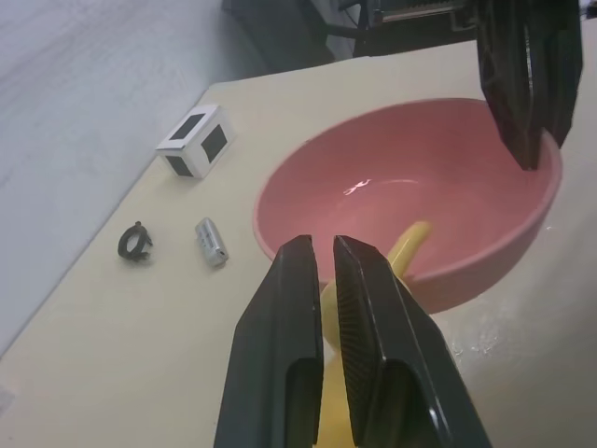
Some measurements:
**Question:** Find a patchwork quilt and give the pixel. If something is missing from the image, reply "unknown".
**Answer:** unknown

**Question:** Looking at this photo, what's the depth of the little silver cylinder? I need it in cm. Number only. If something is missing from the image, reply "unknown".
**Answer:** 43.4

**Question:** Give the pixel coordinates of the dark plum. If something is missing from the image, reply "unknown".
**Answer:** unknown

**Question:** What's the range from the camera to the surface at column 146, row 78? I need it in cm. Number only.
**Answer:** 69.9

